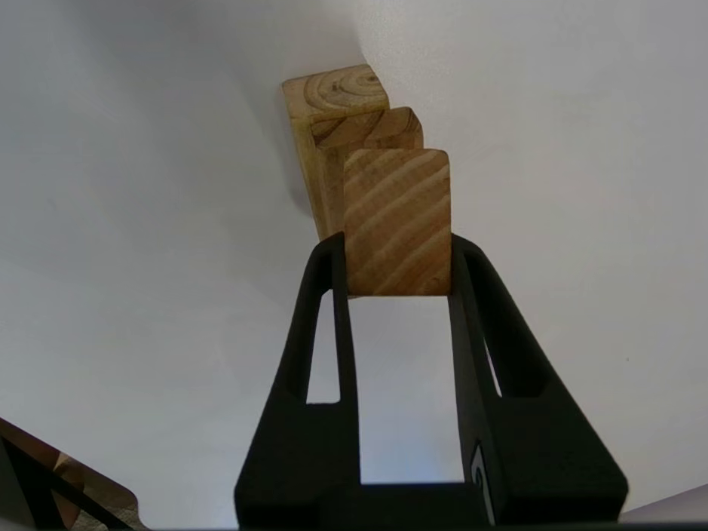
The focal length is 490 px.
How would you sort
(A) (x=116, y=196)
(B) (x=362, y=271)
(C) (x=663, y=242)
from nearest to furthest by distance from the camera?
(B) (x=362, y=271) < (A) (x=116, y=196) < (C) (x=663, y=242)

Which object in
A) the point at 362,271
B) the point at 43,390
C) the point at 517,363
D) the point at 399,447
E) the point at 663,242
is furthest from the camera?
the point at 399,447

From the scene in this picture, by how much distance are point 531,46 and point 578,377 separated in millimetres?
242

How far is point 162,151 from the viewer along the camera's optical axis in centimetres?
16.6

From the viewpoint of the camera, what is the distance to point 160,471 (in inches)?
11.67

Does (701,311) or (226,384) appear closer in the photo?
(226,384)

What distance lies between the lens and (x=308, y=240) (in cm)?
20.4

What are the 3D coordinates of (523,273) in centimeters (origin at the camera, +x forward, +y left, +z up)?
(24.7, -8.7, -0.4)

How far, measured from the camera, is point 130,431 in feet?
0.866

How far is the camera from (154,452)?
0.923 feet

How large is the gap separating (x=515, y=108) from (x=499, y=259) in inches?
3.09

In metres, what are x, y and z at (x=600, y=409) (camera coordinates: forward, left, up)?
(0.371, -0.192, -0.112)

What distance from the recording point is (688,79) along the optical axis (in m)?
0.191

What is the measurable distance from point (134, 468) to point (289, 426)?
0.261m

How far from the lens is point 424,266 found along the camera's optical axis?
114mm

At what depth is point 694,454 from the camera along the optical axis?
0.489 meters

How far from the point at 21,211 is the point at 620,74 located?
224mm

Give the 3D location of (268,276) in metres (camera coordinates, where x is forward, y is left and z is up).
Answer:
(0.212, 0.037, -0.005)

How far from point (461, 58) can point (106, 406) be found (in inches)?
9.05

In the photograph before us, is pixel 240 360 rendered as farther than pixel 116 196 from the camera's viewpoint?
Yes

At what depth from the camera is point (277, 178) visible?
0.596 feet

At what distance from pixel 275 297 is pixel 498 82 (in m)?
0.128
